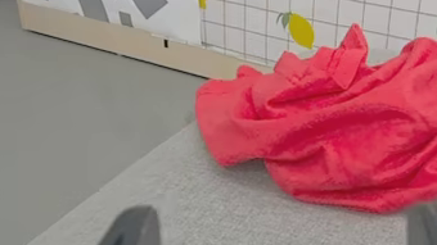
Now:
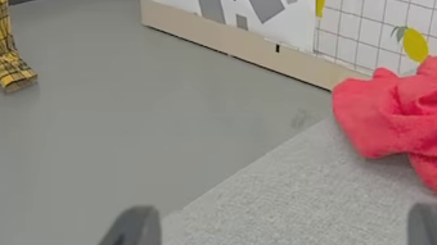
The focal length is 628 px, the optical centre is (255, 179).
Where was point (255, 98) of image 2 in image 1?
[147, 97]
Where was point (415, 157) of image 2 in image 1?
[268, 162]
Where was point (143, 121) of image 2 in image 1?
[30, 132]
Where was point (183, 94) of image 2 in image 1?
[71, 99]
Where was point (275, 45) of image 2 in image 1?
[163, 40]
